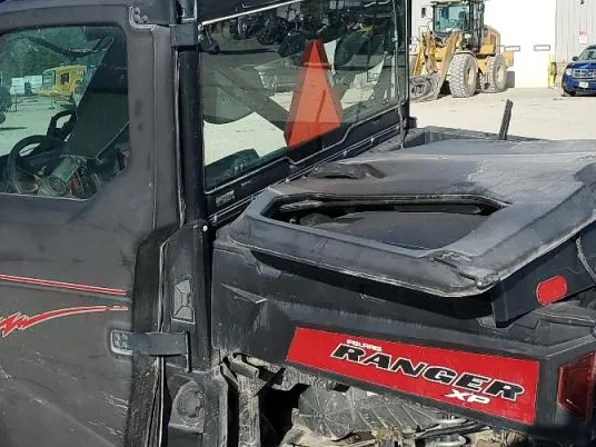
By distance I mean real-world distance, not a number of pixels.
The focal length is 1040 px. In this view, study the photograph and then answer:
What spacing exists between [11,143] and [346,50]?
53.8 inches

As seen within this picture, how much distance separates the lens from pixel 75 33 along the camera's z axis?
11.3ft

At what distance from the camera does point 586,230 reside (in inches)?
115

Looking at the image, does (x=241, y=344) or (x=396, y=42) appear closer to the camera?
(x=241, y=344)

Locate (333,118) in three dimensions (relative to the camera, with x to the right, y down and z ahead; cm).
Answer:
(13, -41, 410)

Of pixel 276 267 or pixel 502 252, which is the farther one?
pixel 276 267

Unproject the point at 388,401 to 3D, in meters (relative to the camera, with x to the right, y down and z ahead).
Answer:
(0.29, 0.57, 3.36)

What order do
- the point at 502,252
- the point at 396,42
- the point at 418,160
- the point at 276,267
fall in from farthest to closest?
the point at 396,42
the point at 418,160
the point at 276,267
the point at 502,252

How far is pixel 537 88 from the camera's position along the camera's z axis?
3867 cm

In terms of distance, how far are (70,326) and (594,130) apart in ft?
58.9

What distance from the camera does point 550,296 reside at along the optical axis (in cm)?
276

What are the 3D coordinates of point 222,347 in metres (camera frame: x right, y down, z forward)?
(-0.24, 0.40, 3.30)

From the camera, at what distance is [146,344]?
10.9ft

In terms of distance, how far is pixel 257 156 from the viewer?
3.63 meters

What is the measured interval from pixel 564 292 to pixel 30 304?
5.96 ft

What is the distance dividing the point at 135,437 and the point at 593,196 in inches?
65.5

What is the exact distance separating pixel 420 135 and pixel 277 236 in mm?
1814

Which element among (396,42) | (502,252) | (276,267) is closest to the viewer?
(502,252)

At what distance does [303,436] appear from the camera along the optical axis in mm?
3682

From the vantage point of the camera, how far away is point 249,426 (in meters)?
3.45

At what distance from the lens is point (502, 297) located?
2668 millimetres

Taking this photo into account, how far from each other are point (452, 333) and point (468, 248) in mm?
380
